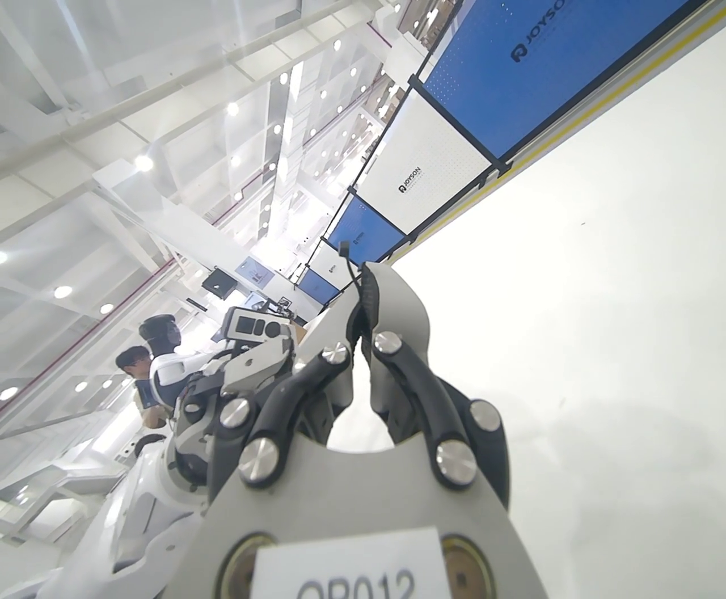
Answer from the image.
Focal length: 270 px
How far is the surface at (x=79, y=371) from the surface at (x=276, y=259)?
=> About 569.4 cm
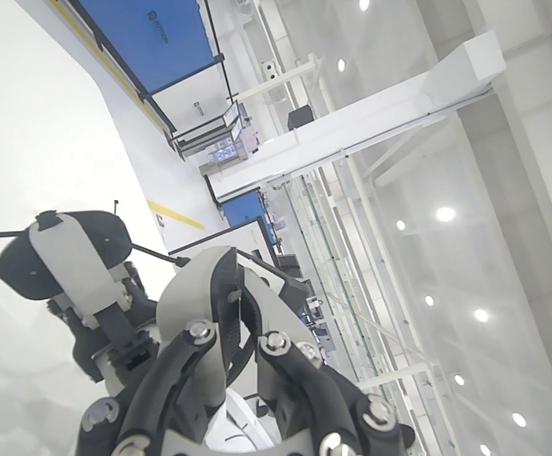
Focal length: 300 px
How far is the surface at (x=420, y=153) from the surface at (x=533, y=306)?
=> About 209.7 cm
